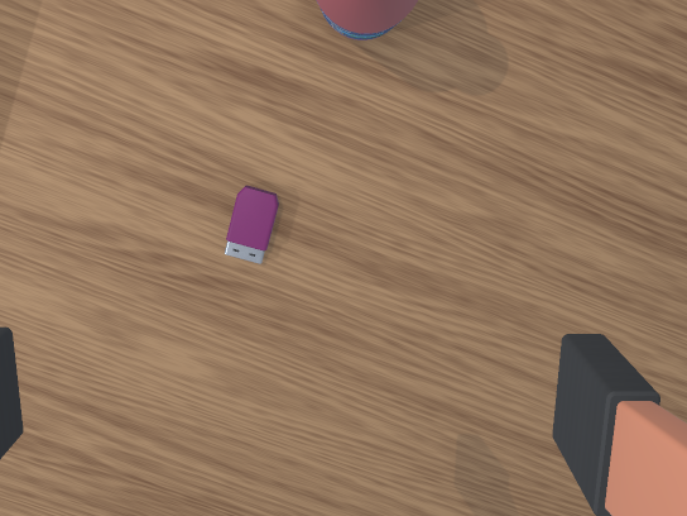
is the surface at column 47, row 32 behind the surface at column 148, row 481 depth-wise
Reply YES or NO.
NO.
What's the camera depth reading for the plug at column 251, row 224 (cm)?
48.8 cm.
depth from camera for the surface at column 298, row 416
(in cm)
53.6 cm.
What's the range from the camera to the surface at column 209, row 382 (cm)?
52.9 cm.
Estimate, in the real 3D scene, the distance from the plug at column 251, row 224 to the surface at column 328, row 238. (in cm)
5.3 cm.
How far does the surface at column 642, row 8 lie from the point of view of this shot (cm)?
46.4 cm.
